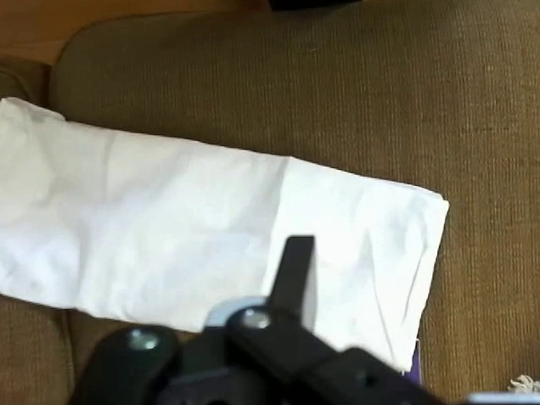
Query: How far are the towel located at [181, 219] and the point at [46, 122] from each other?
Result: approximately 17.0cm
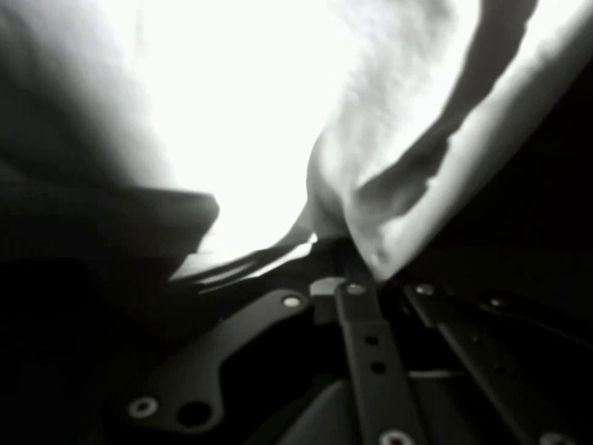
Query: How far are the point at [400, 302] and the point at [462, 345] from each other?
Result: approximately 3.5cm
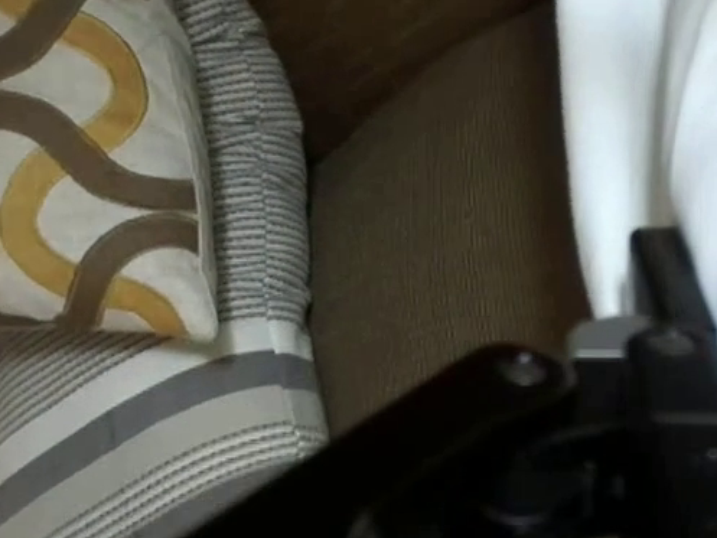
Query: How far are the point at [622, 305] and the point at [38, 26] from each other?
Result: approximately 53.8cm
